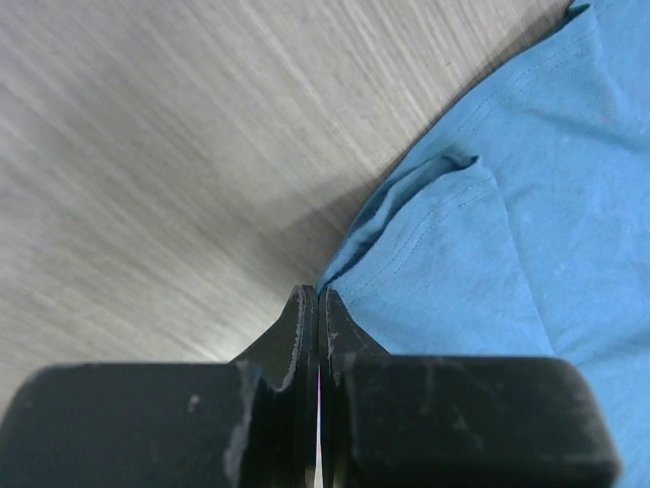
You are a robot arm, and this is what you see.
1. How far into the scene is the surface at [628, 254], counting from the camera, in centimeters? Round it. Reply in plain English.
From where the picture was taken, the surface at [628, 254] is about 28 centimeters away.
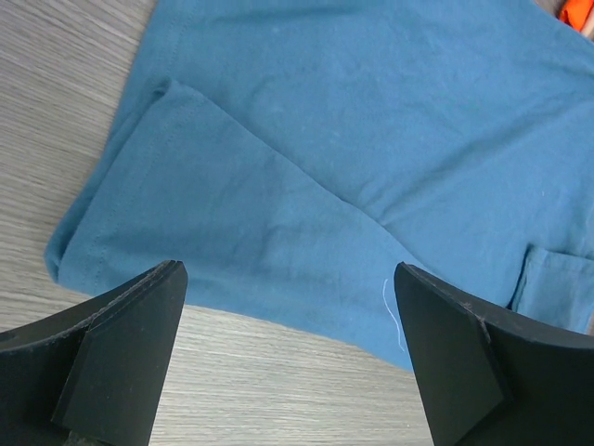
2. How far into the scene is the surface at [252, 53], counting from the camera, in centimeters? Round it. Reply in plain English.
From where the picture was taken, the surface at [252, 53] is about 23 centimeters away.
